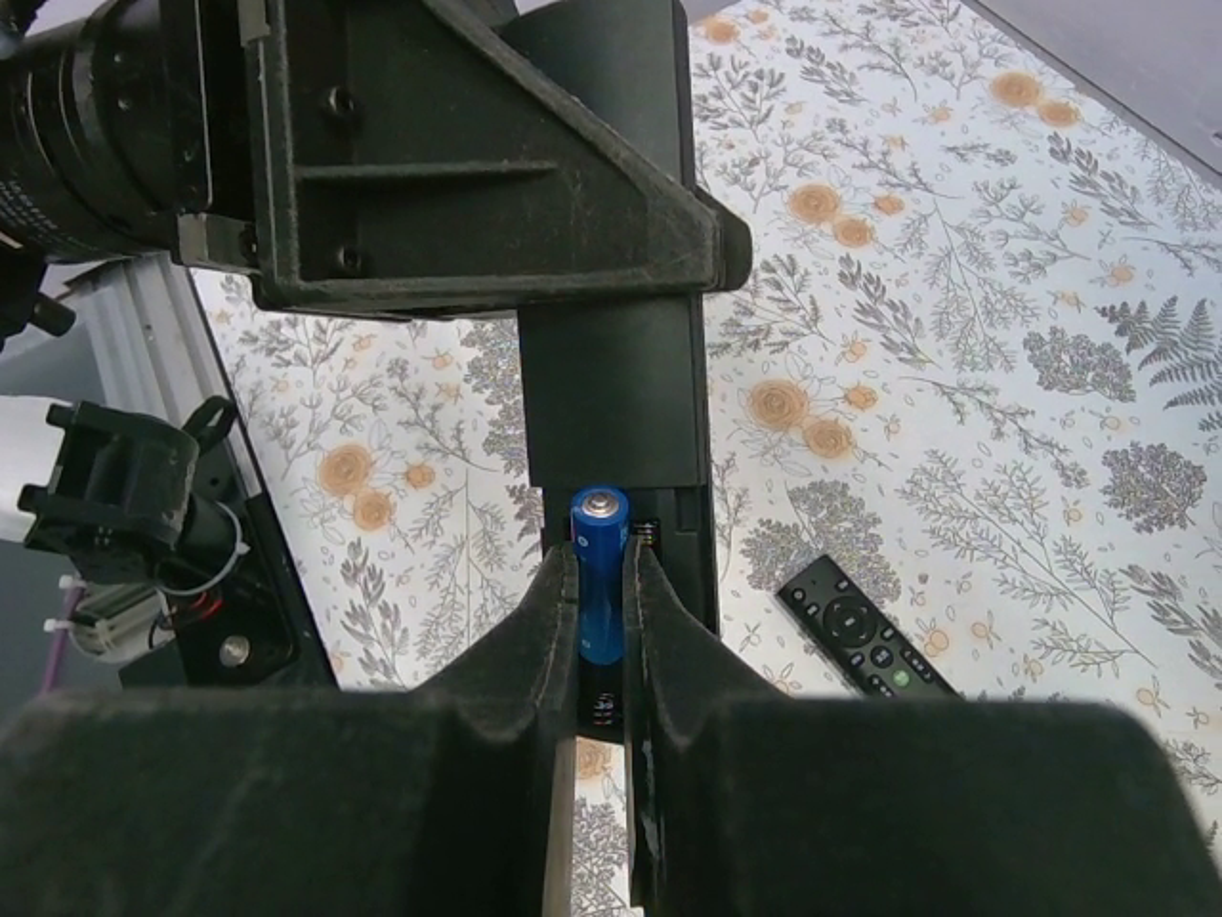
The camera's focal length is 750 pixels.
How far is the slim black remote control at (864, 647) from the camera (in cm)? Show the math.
Real span ~ 3.9 cm
Edges: (841, 669), (891, 622)
Span in pixels = sqrt((891 - 841)**2 + (669 - 622)**2) = 69 px
Distance from the camera = focal length * real span / span in pixels = 750 * 3.9 / 69 = 42.4 cm
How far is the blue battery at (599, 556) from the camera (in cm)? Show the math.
Real span ~ 3.4 cm
Edges: (599, 488), (599, 663)
Span in pixels = 663 - 488 = 175 px
Distance from the camera = focal length * real span / span in pixels = 750 * 3.4 / 175 = 14.6 cm
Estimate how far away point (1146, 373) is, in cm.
48.4
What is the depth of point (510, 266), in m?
0.14
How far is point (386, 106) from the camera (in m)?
0.15
